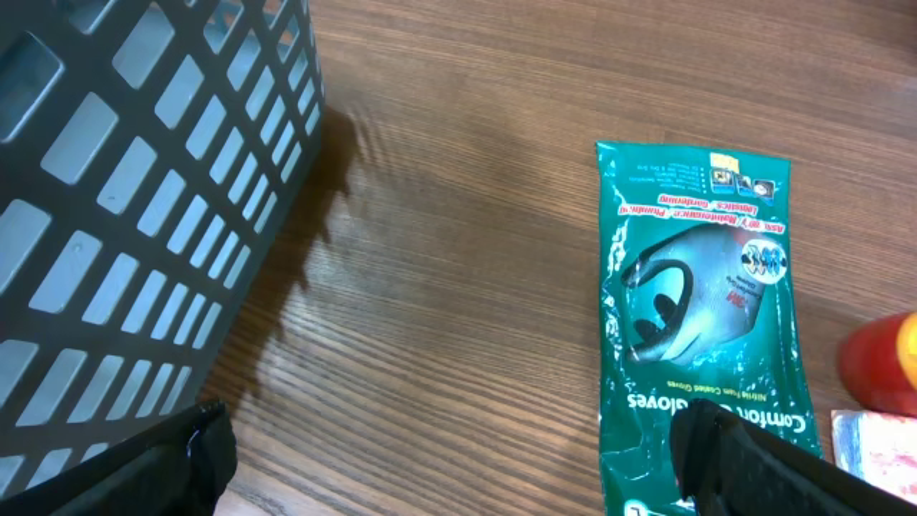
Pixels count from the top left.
[request] Where, right or left, would the teal packet at pixel (x=698, y=310) be in a top-bottom flipped copy of the picture?
[reply] right
[request] Suppose a pointer is wrongly resting on the teal packet at pixel (x=698, y=310) instead of the red bottle at pixel (x=877, y=353). To fix it, should it slide right or left in the picture?
[reply] right
